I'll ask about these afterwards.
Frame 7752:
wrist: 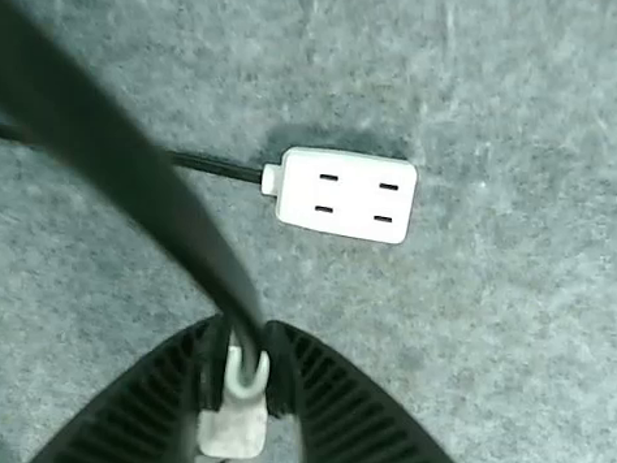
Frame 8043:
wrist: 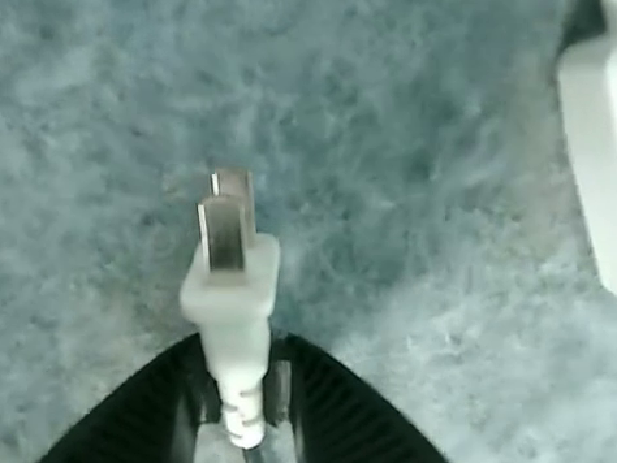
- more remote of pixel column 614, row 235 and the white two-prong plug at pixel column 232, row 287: Pixel column 614, row 235.
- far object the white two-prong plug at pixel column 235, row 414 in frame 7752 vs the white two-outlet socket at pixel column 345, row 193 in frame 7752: The white two-outlet socket.
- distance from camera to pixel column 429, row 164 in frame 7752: 223 mm.
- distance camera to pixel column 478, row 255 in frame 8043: 125 mm.
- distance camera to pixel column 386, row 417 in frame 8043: 99 mm.
